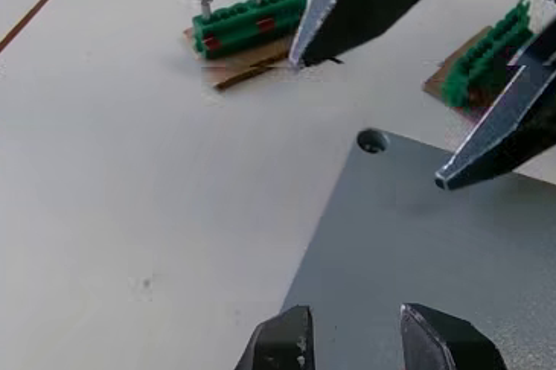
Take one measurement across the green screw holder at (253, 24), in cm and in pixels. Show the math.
Real size ≈ 1.6 cm
Opposite edges: (245, 0), (260, 43)
Apparent size = √((260 - 245)² + (43 - 0)²) = 46 px
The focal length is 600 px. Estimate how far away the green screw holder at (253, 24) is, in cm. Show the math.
Depth = focal length × real size / apparent size = 600 × 1.6 / 46 = 20.9 cm
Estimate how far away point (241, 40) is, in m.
0.228
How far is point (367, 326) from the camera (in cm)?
12.3
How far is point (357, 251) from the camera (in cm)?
13.1
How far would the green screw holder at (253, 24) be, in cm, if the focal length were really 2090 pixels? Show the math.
Depth = focal length × real size / apparent size = 2090 × 1.6 / 46 = 72.7 cm
